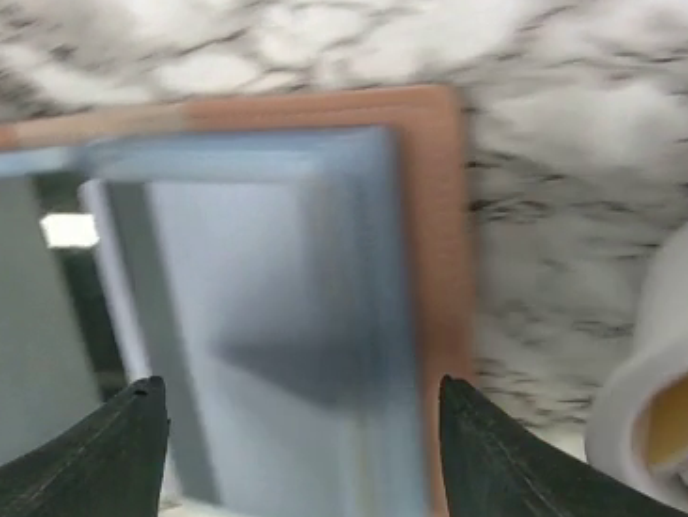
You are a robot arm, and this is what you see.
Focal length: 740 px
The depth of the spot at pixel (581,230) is fifteen centimetres.
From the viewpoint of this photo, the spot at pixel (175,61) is sixteen centimetres away.
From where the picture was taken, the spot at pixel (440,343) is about sixteen centimetres away.
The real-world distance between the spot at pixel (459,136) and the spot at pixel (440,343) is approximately five centimetres.
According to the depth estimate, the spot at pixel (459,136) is fifteen centimetres from the camera.
